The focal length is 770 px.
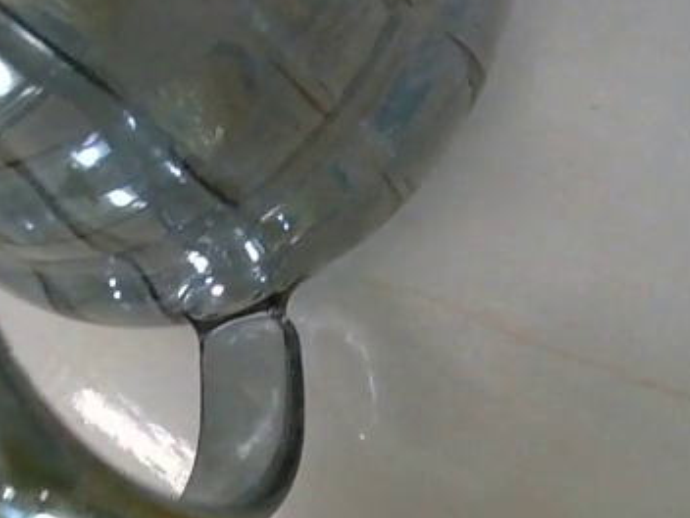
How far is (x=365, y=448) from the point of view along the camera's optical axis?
12.1 centimetres

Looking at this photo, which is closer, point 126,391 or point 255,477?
point 255,477

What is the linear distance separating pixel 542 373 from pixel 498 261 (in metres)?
0.017

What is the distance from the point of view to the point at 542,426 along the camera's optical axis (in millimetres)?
114

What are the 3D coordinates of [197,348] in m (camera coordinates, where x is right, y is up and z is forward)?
(-0.026, -0.015, 0.131)

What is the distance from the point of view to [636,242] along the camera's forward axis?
0.114m

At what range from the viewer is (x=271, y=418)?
9.2 centimetres

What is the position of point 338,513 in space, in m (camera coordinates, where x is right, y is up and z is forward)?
(-0.001, -0.040, 0.121)

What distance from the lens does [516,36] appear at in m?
0.123

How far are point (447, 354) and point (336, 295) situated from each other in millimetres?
20

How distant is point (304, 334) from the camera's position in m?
0.126

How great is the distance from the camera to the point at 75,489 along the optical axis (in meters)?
0.057

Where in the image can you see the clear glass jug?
(195, 99)

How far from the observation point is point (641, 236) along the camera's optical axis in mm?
114

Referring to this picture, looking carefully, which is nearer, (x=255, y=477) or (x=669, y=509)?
(x=255, y=477)

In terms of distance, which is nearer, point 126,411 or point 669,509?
point 669,509

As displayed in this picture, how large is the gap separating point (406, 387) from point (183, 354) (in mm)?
39
